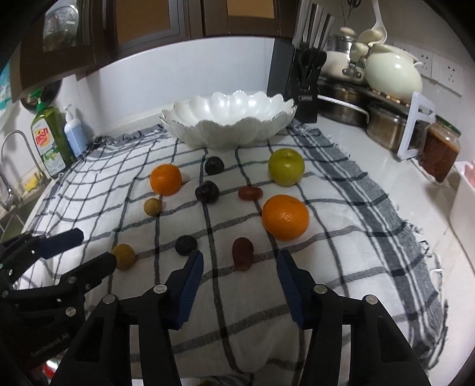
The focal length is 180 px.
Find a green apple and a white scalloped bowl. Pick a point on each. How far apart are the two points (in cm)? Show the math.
Green apple: pixel (286, 162), depth ≈ 21.1 cm
White scalloped bowl: pixel (259, 113), depth ≈ 41.6 cm
Gap in the image plane ≈ 17.8 cm
Depth gap = 41.6 − 21.1 = 20.5 cm
Straight-line distance = √(gap in the image plane² + depth gap²) = √(17.8² + 20.5²) = 27.1 cm
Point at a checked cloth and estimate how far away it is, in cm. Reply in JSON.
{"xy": [240, 337], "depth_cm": 11.2}
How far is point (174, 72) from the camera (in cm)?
39.4
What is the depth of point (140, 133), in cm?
43.3
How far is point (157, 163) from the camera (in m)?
0.305
